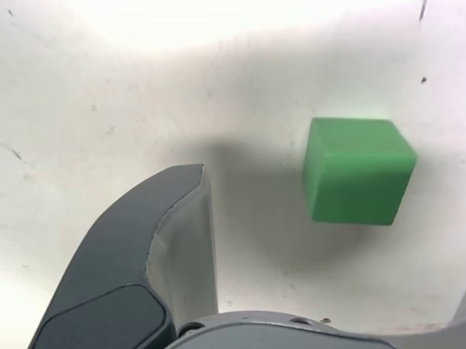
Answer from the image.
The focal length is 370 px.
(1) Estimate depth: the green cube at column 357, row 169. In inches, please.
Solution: about 6.4 inches
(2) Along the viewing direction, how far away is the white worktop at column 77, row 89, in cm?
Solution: about 19.5 centimeters
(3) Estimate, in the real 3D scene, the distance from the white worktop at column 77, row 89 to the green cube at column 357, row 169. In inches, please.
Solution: about 5.8 inches
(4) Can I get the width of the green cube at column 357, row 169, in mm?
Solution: about 51 millimeters
